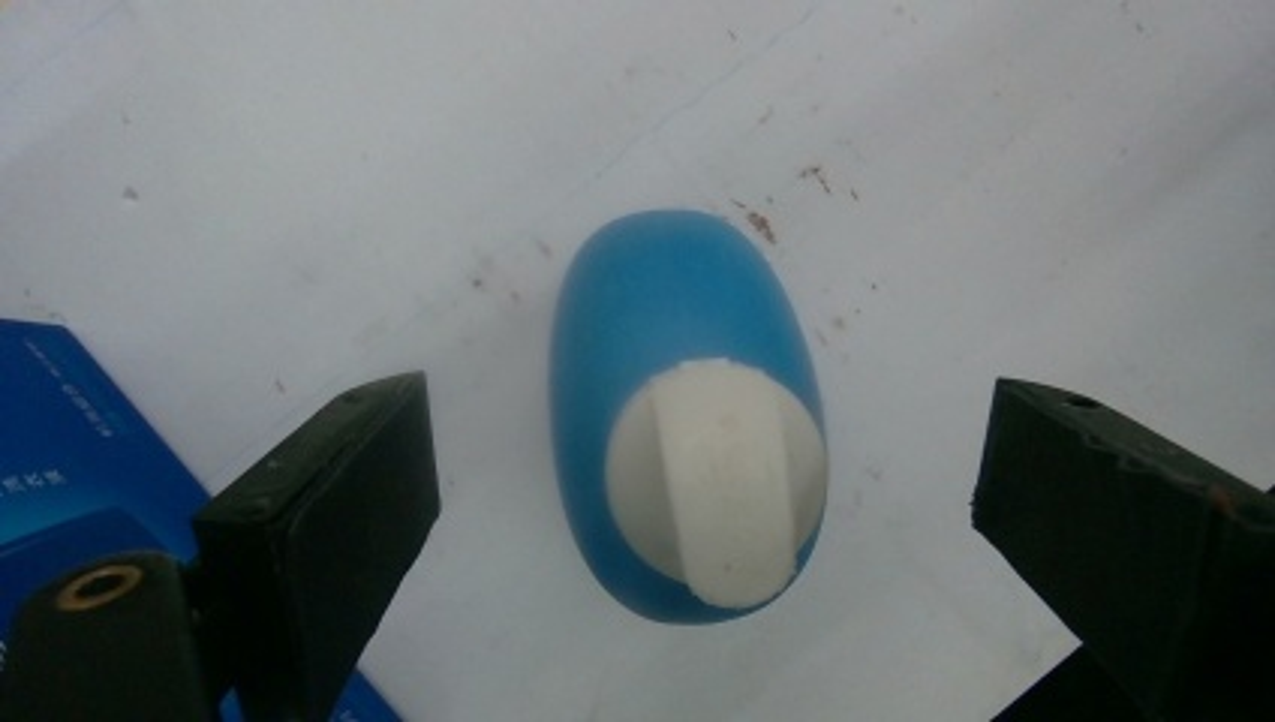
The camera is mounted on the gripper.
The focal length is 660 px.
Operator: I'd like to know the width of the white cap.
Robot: 1.2 in
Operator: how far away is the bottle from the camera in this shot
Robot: 3.6 in
